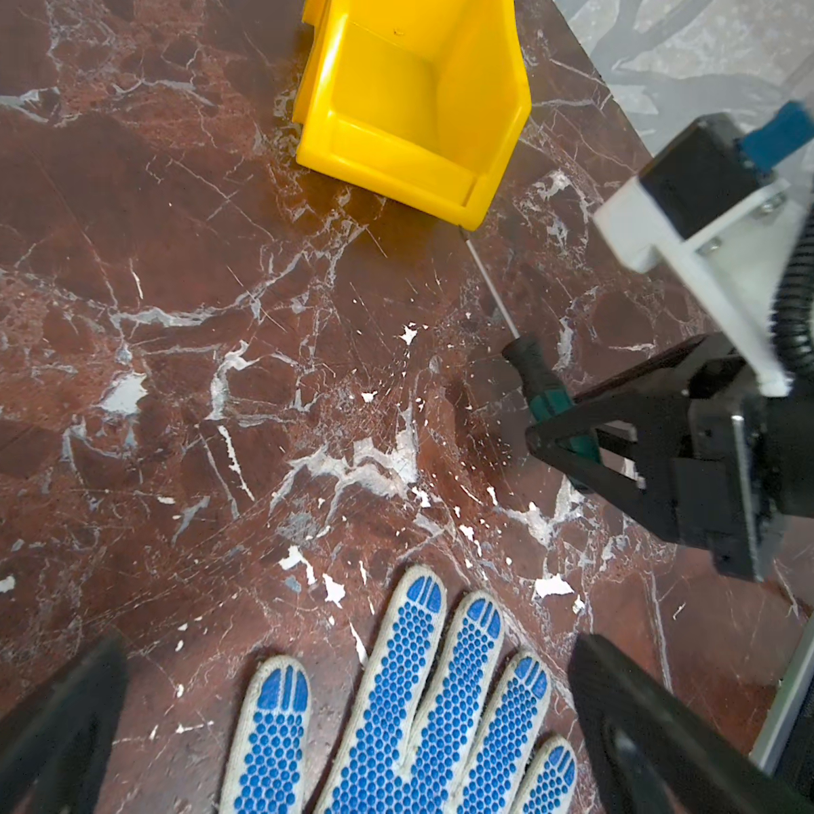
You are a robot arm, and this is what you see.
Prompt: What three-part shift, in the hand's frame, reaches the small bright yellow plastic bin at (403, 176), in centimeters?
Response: Seen from the gripper's frame, the fingertips reach the small bright yellow plastic bin by moving 3.2 cm to the right, 7.9 cm up and 22.2 cm forward.

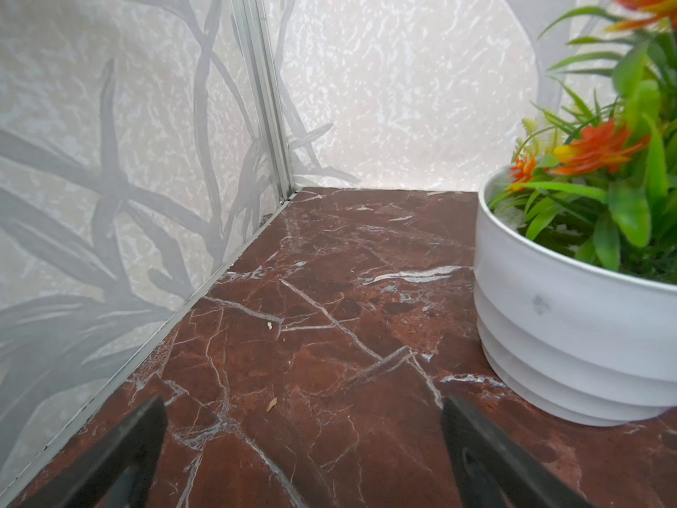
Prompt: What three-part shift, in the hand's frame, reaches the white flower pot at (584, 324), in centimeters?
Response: Seen from the gripper's frame, the fingertips reach the white flower pot at (584, 324) by moving 11.8 cm to the right, 0.8 cm up and 3.1 cm forward.

